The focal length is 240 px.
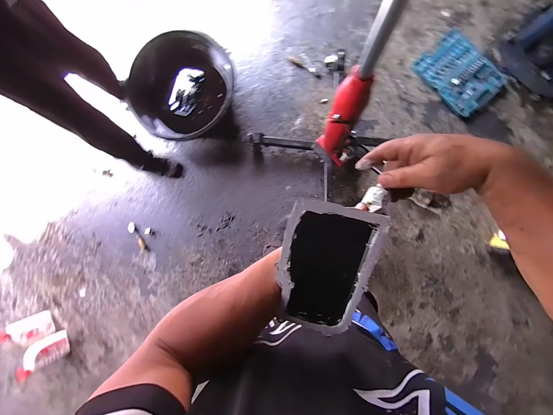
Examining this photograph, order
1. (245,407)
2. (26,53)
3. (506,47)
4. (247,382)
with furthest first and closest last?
(506,47) → (26,53) → (247,382) → (245,407)

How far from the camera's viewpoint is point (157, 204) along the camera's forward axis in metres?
1.390

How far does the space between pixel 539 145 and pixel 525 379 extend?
3.632ft

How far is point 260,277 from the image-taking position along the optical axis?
317 millimetres

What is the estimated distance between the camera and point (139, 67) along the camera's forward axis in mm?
1213

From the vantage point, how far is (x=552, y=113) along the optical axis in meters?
1.182

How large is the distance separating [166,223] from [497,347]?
183.0 cm

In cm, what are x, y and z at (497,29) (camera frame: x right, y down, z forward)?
(112.4, -90.5, 121.4)

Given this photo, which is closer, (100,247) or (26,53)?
(26,53)

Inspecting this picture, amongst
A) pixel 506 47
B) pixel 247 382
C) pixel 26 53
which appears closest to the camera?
pixel 247 382

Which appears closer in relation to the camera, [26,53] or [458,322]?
[26,53]

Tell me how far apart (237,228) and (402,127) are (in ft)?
3.409

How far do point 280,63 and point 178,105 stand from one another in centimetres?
61.8

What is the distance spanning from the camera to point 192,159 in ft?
4.447

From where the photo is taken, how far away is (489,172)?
0.815 ft

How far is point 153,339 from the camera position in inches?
11.58

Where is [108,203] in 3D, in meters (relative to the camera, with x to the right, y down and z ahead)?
(-1.006, -0.026, 1.424)

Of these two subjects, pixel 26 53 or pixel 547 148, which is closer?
pixel 26 53

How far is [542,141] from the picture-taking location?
1148mm

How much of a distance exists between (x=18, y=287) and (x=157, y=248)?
0.935 meters

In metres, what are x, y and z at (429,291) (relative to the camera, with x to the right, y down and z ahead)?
(0.785, 0.431, 1.223)

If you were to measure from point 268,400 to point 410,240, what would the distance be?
124.0cm

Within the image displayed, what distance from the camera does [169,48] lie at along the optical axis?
1.230 m
